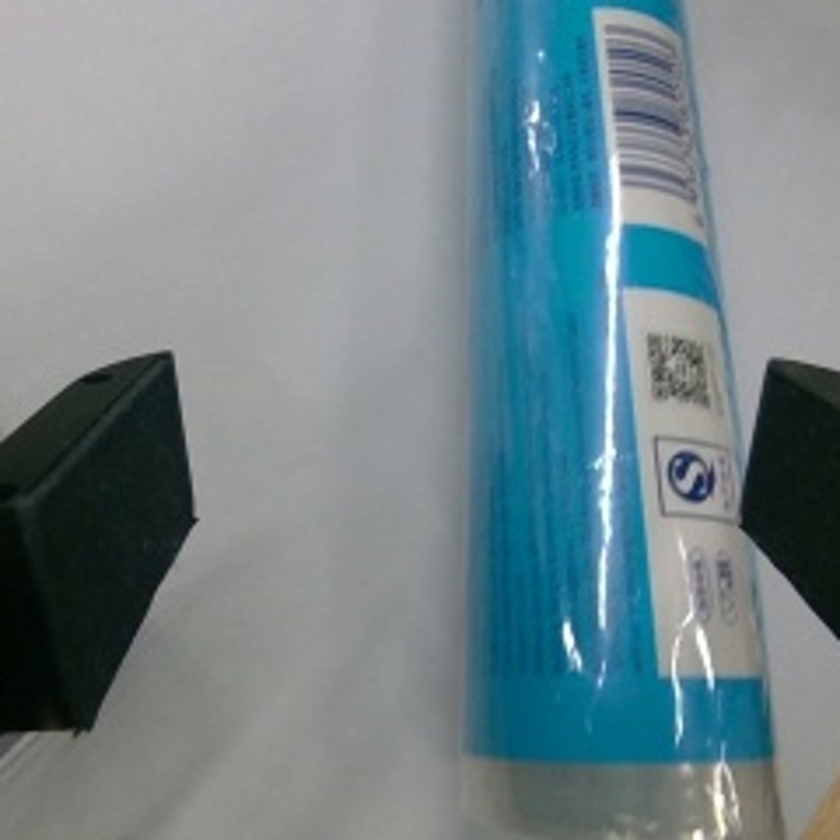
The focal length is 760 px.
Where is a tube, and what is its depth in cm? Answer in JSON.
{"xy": [586, 435], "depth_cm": 14.7}
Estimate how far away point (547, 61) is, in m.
0.178
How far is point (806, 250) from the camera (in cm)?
22.6
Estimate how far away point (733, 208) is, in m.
0.230
